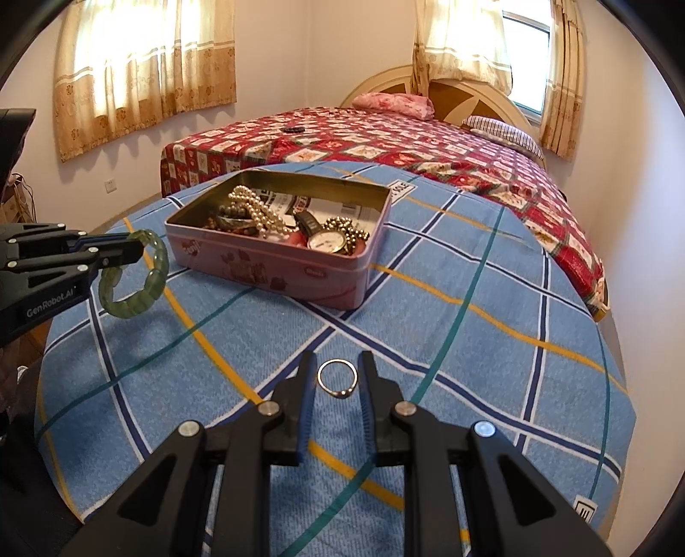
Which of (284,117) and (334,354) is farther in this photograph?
(284,117)

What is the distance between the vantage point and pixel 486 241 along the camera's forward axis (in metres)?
0.274

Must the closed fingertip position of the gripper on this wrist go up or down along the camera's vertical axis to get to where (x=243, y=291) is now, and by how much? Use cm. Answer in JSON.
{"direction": "up", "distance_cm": 3.7}

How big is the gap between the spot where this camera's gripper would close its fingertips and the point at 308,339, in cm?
5.4

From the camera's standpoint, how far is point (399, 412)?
0.245 feet

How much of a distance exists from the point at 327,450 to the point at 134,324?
182 mm

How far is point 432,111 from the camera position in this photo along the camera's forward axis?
173.4 cm

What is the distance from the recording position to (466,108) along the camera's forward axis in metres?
1.576

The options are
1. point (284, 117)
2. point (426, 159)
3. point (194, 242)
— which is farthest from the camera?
point (284, 117)

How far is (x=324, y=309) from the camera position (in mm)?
202

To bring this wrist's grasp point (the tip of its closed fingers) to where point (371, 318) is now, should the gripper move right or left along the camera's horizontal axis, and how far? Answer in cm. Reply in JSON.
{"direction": "right", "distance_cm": 2.7}

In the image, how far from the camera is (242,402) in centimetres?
14.3

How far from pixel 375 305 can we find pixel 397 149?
1.780 feet

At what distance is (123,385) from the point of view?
0.429 ft

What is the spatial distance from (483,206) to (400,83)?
2.254 m

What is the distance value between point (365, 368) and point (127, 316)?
0.149 meters

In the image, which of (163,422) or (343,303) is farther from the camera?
(343,303)

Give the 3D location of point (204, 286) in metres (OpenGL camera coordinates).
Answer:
(-0.116, 0.005, -0.216)

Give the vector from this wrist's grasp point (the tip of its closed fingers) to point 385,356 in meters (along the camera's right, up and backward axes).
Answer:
(0.033, -0.006, -0.041)

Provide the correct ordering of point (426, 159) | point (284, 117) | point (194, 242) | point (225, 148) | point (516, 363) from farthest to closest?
point (284, 117)
point (225, 148)
point (426, 159)
point (194, 242)
point (516, 363)

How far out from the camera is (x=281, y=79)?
6.340 ft

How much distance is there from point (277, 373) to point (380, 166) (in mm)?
406

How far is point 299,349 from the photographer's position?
0.570ft

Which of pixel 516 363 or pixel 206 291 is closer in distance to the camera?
pixel 516 363

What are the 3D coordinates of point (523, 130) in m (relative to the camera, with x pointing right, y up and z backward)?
(1.495, 1.277, -1.369)

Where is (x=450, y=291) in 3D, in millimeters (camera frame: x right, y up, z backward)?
(102, 1, -215)

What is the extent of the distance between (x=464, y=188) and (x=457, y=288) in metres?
0.299
